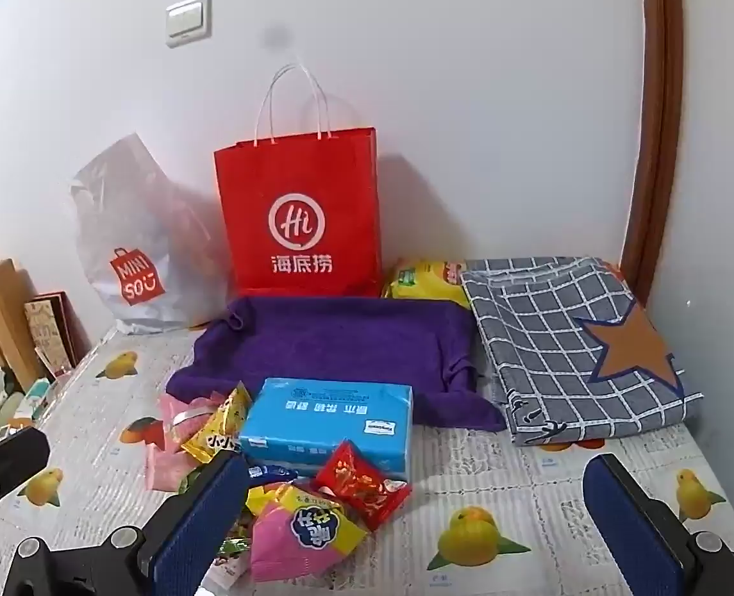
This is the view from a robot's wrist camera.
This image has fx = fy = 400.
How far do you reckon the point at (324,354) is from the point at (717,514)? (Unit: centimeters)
Straight line: 51.7 centimeters.
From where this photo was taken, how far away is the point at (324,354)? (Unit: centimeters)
Close to 52.5 centimeters.
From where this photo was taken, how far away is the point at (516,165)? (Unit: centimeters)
Approximately 60.3 centimeters.
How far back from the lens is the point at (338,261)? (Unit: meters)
Roughly 0.574 meters from the viewpoint.
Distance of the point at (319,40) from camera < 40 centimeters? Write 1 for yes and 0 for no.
0
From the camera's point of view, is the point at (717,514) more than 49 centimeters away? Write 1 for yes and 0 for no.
0
